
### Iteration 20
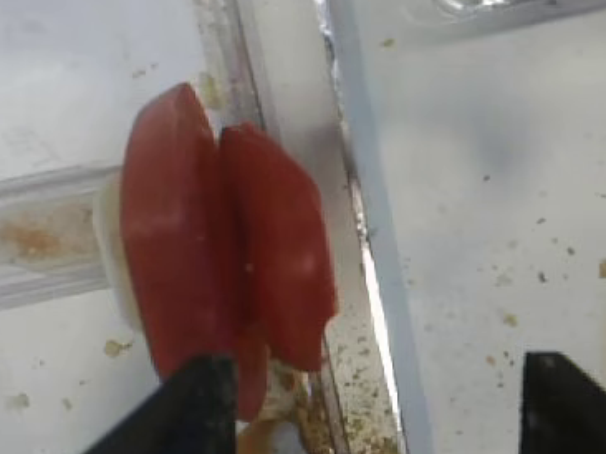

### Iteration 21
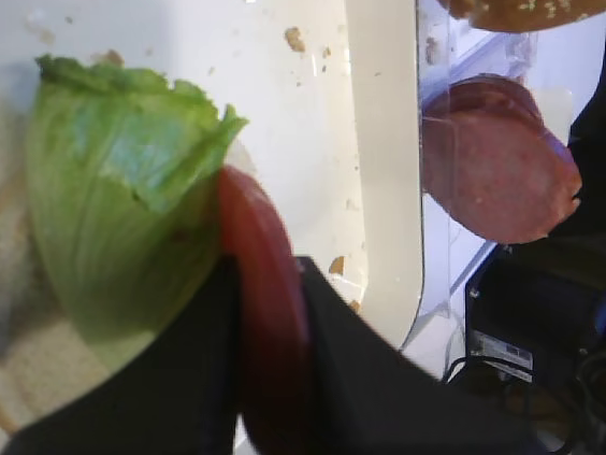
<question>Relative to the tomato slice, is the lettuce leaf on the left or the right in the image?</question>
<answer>Left</answer>
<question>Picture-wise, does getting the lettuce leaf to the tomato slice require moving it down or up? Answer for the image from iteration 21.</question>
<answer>Down</answer>
